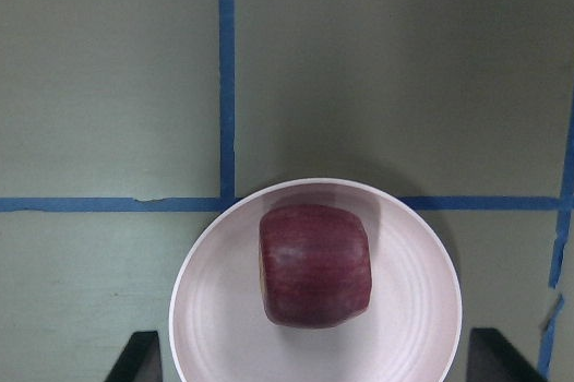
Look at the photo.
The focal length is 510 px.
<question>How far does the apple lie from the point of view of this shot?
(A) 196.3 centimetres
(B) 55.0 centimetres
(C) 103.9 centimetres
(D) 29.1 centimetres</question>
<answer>(D)</answer>
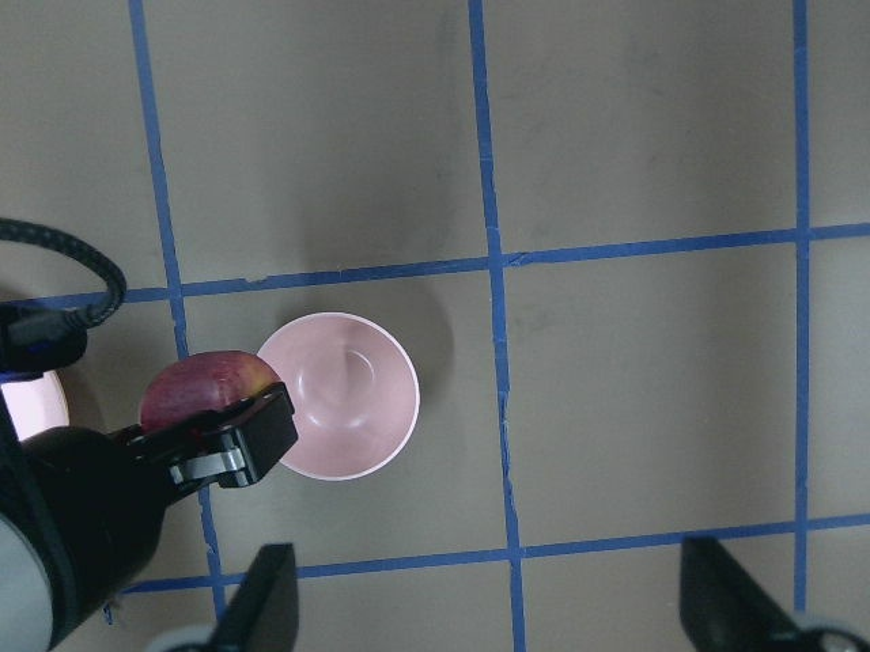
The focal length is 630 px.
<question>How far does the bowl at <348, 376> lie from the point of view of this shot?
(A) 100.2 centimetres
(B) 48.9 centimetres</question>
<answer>(B)</answer>
